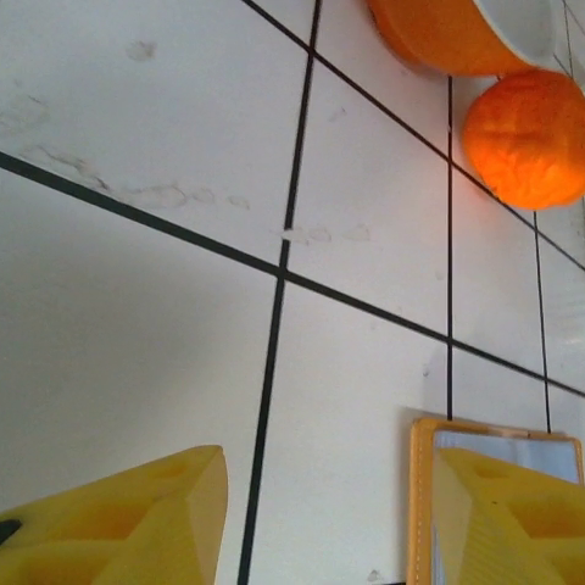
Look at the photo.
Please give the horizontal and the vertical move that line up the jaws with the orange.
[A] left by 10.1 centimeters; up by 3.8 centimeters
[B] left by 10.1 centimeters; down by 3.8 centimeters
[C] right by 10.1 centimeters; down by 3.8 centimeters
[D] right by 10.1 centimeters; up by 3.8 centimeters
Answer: [D] right by 10.1 centimeters; up by 3.8 centimeters
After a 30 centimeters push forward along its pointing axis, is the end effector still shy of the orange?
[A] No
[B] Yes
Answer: [A] No
